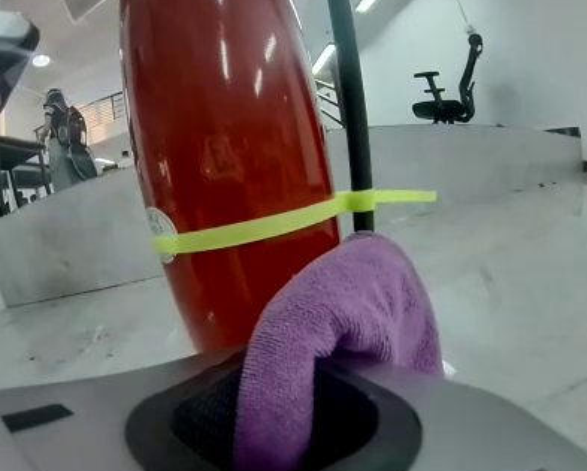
Okay, how far behind the point at [420, 53] does the point at [390, 93] sit? A rough figure will do. Reply in plain English.
Answer: Looks like 3 feet.
Okay, how far behind the point at [489, 177] does the point at [430, 59] sit? A rough figure will do. Reply in plain English.
Answer: Looks like 5 feet.
Okay, how far behind the point at [121, 286] does the point at [127, 148] sit? A rough figure will do. Reply in plain English.
Answer: Looks like 17 feet.
Camera-to-point at [444, 142] range? A rough figure will do. Reply in plain English.
Answer: 2 feet, roughly.
how far apart the point at [420, 53] and the point at [390, 93]
A rough figure will do. Reply in plain English.
Answer: It's about 3 feet.
